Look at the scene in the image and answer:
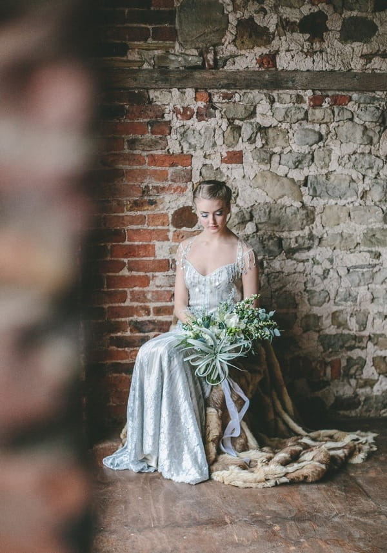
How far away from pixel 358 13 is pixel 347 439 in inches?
99.5

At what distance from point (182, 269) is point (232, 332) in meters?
0.55

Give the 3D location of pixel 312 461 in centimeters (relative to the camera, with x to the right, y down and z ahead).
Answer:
(60, 93, 274)

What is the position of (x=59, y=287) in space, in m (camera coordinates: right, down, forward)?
(-0.05, 0.00, 0.22)

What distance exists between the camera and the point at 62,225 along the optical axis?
8.8 inches

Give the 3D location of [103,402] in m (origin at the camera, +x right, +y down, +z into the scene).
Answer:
(-0.57, 0.80, 3.44)

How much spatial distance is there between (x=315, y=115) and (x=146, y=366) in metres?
1.85

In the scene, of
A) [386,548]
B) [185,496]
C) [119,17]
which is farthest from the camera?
[119,17]

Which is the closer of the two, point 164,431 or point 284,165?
point 164,431

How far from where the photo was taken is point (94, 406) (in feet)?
11.2

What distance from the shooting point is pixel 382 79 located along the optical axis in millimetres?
3359

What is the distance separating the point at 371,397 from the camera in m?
3.57

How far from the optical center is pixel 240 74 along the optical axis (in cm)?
329

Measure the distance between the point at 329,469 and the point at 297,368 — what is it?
2.76 feet

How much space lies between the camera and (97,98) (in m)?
0.23

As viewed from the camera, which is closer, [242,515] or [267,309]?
[242,515]

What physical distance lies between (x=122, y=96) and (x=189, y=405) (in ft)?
6.10

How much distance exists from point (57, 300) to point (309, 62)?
3449mm

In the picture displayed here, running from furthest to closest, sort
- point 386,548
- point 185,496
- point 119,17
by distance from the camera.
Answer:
point 119,17 → point 185,496 → point 386,548

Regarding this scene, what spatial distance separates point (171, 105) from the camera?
3291 mm

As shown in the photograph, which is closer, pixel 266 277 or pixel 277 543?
pixel 277 543

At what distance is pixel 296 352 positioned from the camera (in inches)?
138

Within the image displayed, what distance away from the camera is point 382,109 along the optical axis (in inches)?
134
